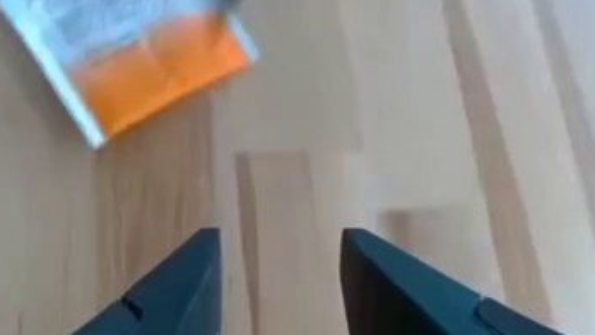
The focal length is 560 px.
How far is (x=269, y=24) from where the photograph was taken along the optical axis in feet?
0.634

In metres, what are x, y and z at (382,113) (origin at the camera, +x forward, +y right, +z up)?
(0.199, 0.029, 0.019)

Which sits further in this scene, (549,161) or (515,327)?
(549,161)

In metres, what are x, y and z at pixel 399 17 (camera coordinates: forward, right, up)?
(0.212, 0.037, 0.056)

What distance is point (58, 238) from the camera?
153 mm

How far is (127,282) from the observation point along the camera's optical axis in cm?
15.6

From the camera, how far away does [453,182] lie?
20.2 cm

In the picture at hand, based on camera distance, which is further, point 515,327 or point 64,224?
point 64,224

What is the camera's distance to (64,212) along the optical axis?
155 millimetres

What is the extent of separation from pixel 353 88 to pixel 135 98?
0.249ft

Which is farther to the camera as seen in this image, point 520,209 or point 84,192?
point 520,209

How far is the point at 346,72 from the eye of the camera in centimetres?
19.9

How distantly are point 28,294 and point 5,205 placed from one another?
26 mm

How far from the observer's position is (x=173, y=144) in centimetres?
17.1

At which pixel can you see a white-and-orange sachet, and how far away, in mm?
(117, 17), 170 mm

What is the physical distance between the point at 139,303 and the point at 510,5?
0.688 feet

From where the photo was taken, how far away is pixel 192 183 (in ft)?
0.558

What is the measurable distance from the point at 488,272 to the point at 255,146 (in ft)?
0.297
